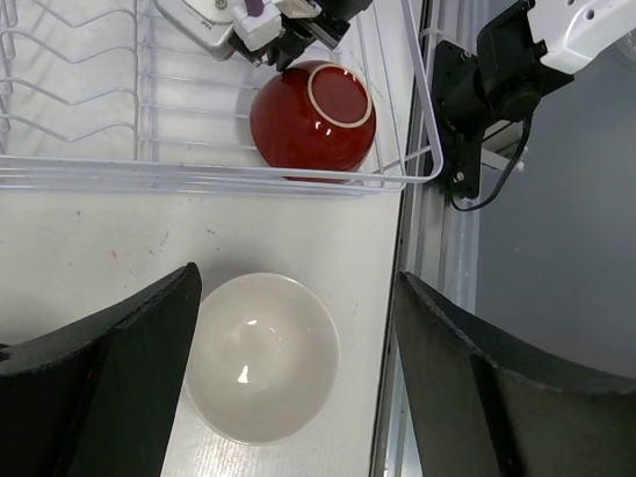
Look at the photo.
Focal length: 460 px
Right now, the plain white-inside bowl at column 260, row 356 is 25 cm from the gripper tips.
